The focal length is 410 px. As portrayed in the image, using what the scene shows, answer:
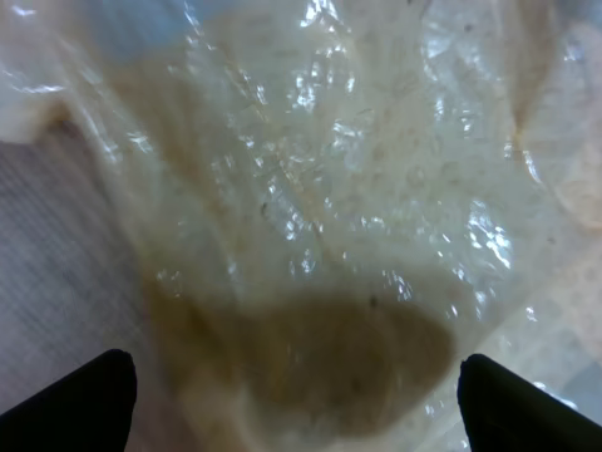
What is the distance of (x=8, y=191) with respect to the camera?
104 mm

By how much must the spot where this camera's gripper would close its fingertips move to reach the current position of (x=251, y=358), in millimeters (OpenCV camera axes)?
(-15, 7, 34)

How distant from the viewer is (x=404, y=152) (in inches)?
4.82

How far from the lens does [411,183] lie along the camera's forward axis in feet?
0.41

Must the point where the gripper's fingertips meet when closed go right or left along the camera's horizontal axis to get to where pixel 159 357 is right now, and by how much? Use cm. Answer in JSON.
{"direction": "left", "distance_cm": 4.2}

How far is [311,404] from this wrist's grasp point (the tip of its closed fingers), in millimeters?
48

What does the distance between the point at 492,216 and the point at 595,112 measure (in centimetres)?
4.7

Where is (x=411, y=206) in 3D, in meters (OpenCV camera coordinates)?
(0.035, -0.006, 0.127)

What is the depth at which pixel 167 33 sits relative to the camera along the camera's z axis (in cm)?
10.2

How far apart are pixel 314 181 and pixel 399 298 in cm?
4.9

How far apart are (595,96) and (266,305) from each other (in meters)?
0.12

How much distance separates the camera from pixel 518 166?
131 millimetres

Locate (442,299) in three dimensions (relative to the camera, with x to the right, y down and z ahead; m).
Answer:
(0.048, 0.025, 0.137)

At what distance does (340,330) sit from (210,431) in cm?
5.4

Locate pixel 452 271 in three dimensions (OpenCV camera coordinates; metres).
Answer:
(0.050, 0.015, 0.136)

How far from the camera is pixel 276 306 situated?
0.13 metres

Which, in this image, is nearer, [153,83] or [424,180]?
[153,83]

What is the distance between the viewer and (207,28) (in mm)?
104

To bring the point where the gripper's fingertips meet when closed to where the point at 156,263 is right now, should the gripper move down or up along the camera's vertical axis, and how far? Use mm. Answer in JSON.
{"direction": "up", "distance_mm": 24}

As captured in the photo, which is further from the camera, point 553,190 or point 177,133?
point 553,190

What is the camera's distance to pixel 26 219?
107mm

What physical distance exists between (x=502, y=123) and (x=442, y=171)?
0.079 ft

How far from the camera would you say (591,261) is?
146 mm

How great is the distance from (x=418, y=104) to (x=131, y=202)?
0.284ft
